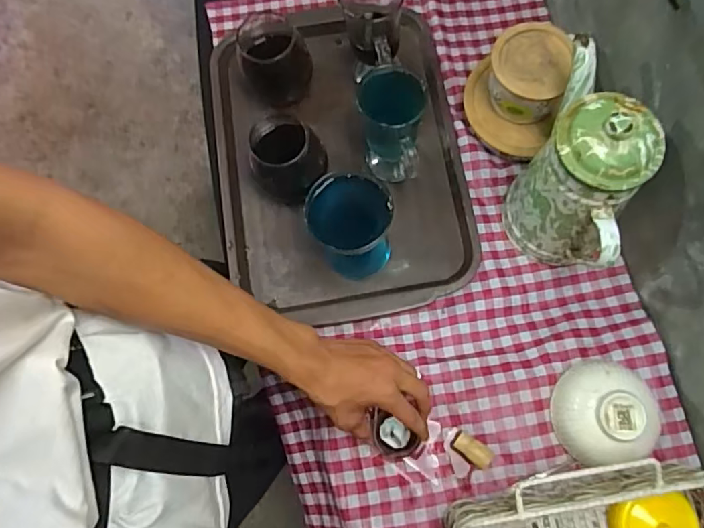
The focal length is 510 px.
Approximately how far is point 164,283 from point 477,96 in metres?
0.47

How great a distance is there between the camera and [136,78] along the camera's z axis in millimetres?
1520

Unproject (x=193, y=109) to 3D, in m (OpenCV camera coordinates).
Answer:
(-0.444, -0.440, 1.498)

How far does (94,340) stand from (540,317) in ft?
1.51

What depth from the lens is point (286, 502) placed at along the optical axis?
1.24m

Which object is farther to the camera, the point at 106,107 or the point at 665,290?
the point at 106,107

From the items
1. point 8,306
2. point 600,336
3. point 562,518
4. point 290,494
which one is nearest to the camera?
point 8,306

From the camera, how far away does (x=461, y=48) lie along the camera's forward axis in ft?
2.30

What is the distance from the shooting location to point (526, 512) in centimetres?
44.2

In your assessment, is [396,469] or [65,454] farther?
[396,469]

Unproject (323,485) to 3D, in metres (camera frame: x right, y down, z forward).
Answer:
(-0.031, 0.252, 0.587)

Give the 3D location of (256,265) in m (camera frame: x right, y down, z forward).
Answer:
(-0.116, 0.001, 0.651)

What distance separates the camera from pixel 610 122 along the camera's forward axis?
16.62 inches

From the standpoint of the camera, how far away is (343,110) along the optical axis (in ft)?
2.29

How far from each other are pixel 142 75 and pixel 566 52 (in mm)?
1311

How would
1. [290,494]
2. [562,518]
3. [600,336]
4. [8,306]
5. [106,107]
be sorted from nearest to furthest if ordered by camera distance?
[8,306], [562,518], [600,336], [290,494], [106,107]

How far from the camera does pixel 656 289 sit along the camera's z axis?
1.782 ft

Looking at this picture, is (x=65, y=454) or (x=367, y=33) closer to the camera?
(x=65, y=454)

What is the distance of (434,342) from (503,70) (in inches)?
12.71

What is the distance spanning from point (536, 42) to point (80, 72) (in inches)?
54.76

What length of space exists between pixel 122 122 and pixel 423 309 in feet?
4.04

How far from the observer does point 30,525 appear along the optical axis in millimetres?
294

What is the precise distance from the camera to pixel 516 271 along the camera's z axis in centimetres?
61.2
